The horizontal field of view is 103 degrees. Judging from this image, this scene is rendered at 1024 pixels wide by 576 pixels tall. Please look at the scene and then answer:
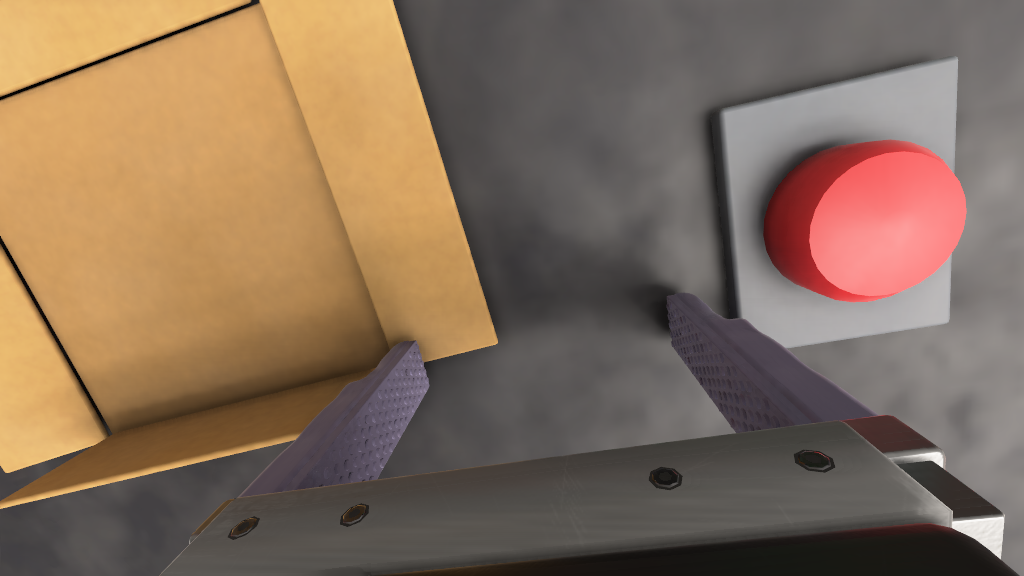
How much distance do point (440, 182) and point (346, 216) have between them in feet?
0.14

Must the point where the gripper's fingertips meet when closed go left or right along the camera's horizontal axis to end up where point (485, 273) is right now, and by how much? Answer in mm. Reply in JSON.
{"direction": "left", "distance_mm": 25}

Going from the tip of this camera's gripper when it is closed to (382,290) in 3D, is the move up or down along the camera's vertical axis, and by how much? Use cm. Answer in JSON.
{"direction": "up", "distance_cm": 2.4}

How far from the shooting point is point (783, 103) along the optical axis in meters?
0.15

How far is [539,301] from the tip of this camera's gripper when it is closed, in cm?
1.9

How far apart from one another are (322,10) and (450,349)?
0.14 m

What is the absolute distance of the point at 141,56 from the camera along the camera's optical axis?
0.551 ft

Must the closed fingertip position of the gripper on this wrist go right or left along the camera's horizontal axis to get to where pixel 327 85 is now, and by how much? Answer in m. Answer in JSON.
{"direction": "left", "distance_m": 0.087}

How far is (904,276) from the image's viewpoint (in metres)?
0.14

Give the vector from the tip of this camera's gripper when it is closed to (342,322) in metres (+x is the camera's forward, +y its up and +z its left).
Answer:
(0.008, 0.009, 0.092)

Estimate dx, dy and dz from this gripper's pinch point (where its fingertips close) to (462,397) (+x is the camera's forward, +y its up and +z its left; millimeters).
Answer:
(17, -29, 37)

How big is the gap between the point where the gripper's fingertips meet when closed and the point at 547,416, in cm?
4.1

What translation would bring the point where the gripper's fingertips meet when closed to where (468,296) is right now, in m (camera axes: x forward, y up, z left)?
(-0.001, 0.021, 0.032)

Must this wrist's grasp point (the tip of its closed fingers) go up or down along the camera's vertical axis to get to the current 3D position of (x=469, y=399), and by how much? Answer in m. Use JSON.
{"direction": "down", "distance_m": 0.030}

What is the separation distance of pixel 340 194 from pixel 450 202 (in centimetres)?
4.7

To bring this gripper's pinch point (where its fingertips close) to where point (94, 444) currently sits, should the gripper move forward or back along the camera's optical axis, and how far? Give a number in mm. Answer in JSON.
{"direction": "forward", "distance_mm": 27}

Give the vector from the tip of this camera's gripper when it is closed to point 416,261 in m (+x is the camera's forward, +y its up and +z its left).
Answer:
(-0.004, 0.036, 0.055)

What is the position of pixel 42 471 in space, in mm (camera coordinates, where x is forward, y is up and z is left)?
(235, -105, 268)

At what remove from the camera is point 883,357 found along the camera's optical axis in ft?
0.59

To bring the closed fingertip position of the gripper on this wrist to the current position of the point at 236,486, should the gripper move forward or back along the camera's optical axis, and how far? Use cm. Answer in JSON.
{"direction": "forward", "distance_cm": 4.2}
